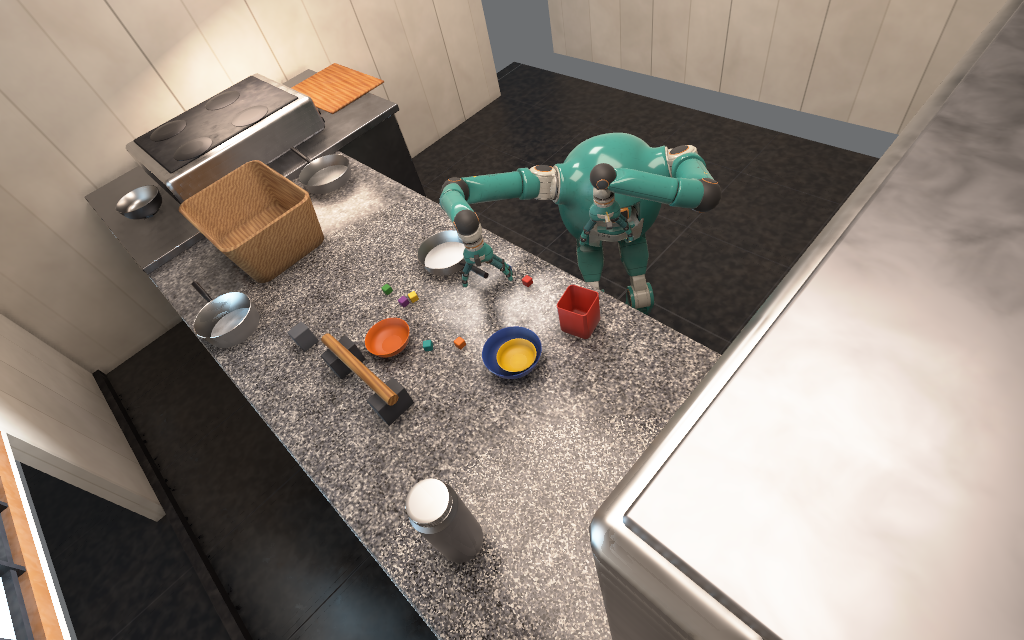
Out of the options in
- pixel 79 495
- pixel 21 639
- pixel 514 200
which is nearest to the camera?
pixel 21 639

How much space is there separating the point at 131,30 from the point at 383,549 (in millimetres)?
2802

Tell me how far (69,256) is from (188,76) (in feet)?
3.80

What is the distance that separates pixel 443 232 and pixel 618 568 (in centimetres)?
172.0

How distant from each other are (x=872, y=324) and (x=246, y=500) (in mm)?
2725

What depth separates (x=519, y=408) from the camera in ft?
4.78

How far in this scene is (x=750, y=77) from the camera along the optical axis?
3607 mm

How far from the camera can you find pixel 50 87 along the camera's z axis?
2.40 metres

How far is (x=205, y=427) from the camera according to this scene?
9.065ft

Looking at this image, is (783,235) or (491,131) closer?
(783,235)

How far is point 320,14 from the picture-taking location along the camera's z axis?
10.122ft

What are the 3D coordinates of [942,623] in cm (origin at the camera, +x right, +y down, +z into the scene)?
(20.7, 14.6, 24.6)

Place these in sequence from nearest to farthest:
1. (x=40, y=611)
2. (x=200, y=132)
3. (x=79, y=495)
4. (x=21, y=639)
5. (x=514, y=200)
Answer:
1. (x=21, y=639)
2. (x=40, y=611)
3. (x=200, y=132)
4. (x=79, y=495)
5. (x=514, y=200)

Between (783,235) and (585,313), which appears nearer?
(585,313)

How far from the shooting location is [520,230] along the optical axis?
328.5 centimetres

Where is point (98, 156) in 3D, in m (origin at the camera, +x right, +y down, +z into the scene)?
(-2.133, -0.844, 2.641)

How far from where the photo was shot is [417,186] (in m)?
3.04

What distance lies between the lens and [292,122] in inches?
97.39

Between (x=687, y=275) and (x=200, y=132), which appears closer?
(x=200, y=132)

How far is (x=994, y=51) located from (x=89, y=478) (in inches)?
114.73

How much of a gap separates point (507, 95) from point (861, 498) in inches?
180.39

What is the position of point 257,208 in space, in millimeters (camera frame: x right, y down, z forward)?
(-1130, -495, 2274)

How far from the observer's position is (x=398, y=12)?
3424 mm
